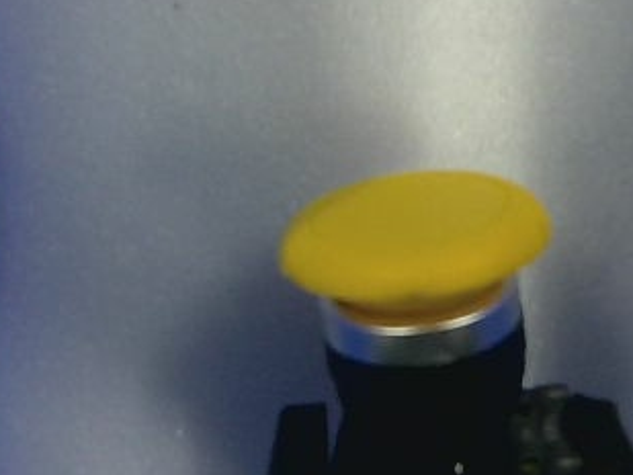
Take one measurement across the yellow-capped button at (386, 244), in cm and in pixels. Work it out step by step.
Real size ≈ 4.0 cm
Opposite edges: (283, 244), (545, 244)
Size in pixels = 545 - 283 = 262 px
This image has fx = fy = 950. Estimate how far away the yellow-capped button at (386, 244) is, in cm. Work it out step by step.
Depth = focal length × real size / size in pixels = 950 × 4.0 / 262 = 14.5 cm
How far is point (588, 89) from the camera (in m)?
0.169
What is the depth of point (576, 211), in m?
0.172
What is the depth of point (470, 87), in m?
0.169
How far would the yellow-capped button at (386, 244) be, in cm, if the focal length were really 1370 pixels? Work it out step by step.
Depth = focal length × real size / size in pixels = 1370 × 4.0 / 262 = 20.9 cm
